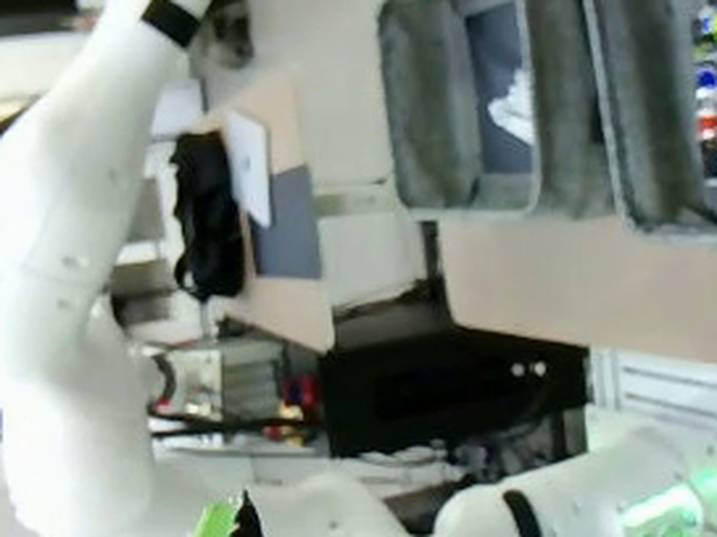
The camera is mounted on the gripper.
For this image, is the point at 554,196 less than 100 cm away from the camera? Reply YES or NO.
YES
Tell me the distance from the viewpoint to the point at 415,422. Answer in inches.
Roughly 81.9 in.
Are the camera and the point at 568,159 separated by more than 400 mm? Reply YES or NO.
YES
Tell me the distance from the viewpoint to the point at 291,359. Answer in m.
Maybe 2.220 m.
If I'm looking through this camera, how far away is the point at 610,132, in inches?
Roughly 24.6 in from the viewpoint.
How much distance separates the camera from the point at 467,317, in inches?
Maybe 41.4 in.
